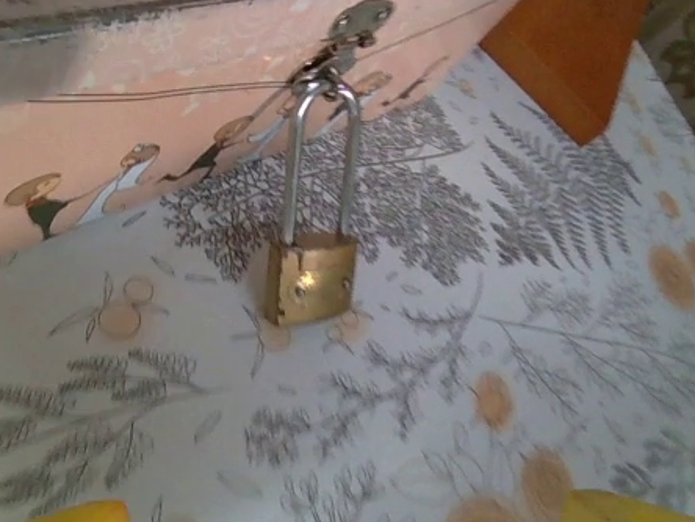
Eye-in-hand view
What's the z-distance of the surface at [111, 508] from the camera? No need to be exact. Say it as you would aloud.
eight centimetres

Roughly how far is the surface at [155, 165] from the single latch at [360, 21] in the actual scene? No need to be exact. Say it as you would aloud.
seven centimetres

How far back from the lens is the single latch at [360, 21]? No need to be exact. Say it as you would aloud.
sixteen centimetres

